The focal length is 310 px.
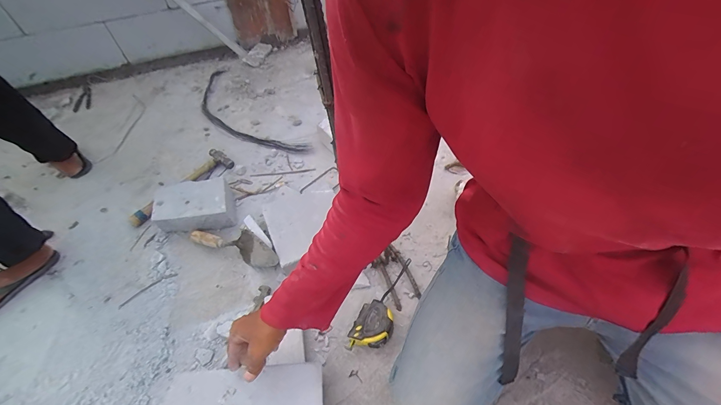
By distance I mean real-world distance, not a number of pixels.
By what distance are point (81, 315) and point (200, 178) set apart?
45.6 cm

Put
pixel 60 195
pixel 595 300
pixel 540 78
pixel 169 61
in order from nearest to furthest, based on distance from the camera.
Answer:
pixel 540 78
pixel 595 300
pixel 60 195
pixel 169 61

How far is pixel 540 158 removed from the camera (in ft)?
0.794

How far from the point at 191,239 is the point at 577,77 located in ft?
2.967

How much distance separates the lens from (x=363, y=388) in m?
0.616

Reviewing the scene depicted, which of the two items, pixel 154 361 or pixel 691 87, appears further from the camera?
pixel 154 361

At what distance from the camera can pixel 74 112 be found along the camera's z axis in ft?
4.398

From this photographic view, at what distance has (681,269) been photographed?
0.346 m

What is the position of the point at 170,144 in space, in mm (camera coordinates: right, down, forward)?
(-689, -212, 1140)

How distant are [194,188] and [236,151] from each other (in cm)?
22.7

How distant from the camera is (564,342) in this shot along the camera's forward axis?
65.2 cm

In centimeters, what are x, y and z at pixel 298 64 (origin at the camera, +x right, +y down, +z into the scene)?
(-29.2, -65.3, 148.8)

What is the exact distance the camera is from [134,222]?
0.894 meters

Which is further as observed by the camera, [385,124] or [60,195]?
[60,195]

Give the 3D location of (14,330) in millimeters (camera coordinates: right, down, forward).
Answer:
(-801, 297, 729)

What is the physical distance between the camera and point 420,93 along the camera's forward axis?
0.254 m

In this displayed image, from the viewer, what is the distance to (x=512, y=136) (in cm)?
24.2

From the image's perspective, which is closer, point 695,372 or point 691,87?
point 691,87

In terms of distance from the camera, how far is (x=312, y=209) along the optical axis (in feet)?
2.751

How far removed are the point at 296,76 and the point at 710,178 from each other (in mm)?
1437

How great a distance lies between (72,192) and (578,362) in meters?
1.444

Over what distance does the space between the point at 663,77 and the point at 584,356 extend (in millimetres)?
678

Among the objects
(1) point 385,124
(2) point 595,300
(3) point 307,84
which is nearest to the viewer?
(1) point 385,124
